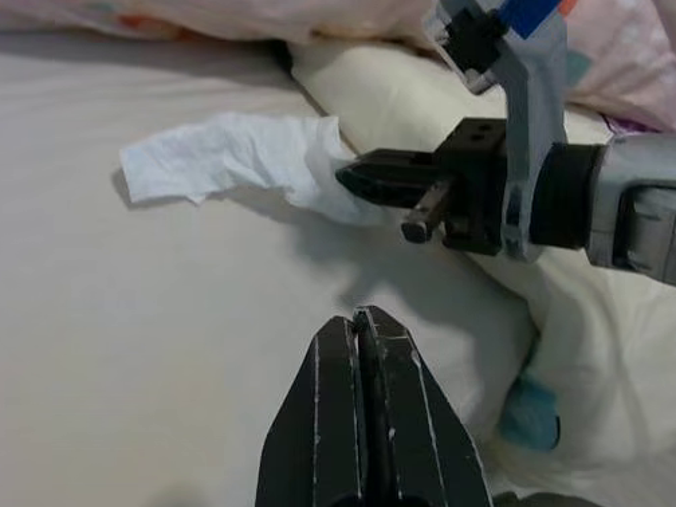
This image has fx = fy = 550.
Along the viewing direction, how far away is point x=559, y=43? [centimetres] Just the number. 22
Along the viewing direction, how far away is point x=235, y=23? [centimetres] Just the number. 37
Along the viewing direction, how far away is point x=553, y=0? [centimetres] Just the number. 21
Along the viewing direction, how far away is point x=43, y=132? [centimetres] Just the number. 31
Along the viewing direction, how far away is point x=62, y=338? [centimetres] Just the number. 23
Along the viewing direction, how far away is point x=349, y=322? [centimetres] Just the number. 10
